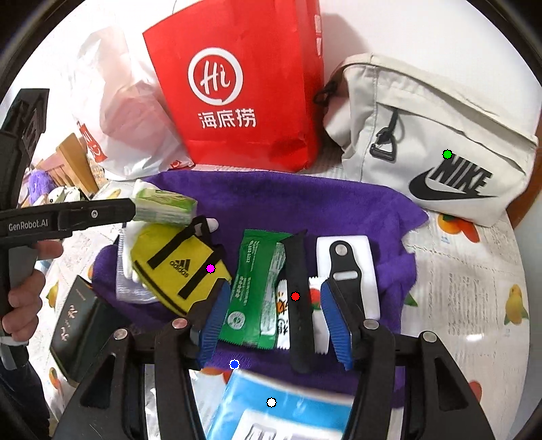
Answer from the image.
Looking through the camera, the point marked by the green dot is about 6.4in away.
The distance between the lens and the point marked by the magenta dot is 7.6in.
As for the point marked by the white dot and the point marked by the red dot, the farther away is the point marked by the red dot.
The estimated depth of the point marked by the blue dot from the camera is 5.1in.
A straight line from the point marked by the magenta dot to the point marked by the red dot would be 3.4in long.
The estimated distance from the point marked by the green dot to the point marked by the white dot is 11.1in.
